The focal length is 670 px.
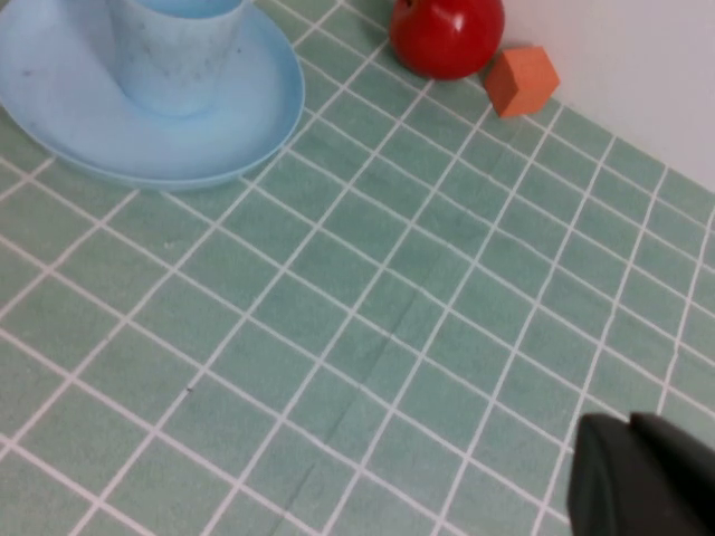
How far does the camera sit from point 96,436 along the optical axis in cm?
32.4

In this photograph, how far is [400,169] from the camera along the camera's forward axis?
474 millimetres

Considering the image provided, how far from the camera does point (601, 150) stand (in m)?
0.551

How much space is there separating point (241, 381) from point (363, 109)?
23.3cm

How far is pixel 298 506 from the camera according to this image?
334mm

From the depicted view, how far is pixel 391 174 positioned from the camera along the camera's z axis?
0.468 metres

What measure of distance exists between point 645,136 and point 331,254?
0.304m

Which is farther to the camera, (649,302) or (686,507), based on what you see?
(649,302)

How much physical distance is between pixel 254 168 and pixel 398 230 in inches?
4.02

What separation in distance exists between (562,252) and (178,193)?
10.48 inches

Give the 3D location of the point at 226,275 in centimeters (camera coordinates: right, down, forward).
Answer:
(-7.1, -0.1, 38.8)

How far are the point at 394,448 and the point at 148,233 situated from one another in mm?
184

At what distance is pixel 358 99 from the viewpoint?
0.498m

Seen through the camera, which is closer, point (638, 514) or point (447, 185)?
point (638, 514)

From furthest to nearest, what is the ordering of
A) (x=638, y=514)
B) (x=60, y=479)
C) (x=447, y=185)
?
(x=447, y=185) > (x=60, y=479) > (x=638, y=514)

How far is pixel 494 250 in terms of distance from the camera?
1.511 feet

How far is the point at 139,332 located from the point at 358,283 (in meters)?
0.132

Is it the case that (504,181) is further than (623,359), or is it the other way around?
(504,181)

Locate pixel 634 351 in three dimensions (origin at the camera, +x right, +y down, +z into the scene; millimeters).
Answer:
(189, 50, 452)

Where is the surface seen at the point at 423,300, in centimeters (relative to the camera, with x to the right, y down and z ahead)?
(4.7, 1.5, 42.1)

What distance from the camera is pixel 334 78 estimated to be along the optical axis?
1.646 feet

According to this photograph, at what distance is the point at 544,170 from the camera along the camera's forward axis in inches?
20.45

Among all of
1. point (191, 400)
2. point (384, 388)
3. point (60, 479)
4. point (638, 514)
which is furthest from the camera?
point (384, 388)
